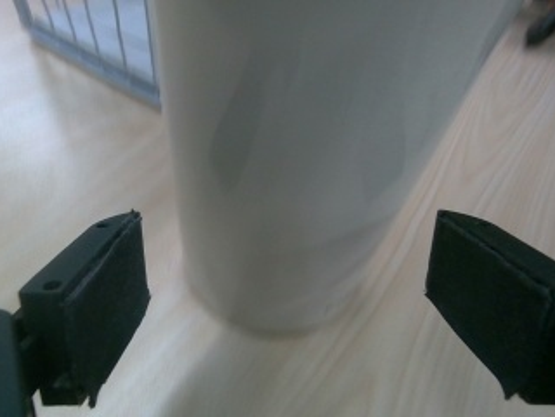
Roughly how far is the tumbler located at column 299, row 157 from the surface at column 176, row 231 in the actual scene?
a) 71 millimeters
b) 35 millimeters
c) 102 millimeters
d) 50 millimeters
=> c) 102 millimeters
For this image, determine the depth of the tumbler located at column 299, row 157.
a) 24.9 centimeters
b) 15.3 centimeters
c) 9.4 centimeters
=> c) 9.4 centimeters
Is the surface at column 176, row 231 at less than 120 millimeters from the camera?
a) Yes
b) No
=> b) No
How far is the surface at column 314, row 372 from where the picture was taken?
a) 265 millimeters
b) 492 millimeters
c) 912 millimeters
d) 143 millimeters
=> d) 143 millimeters
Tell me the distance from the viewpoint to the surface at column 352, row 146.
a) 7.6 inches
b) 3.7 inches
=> b) 3.7 inches
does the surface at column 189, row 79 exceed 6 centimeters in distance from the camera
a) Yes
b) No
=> a) Yes
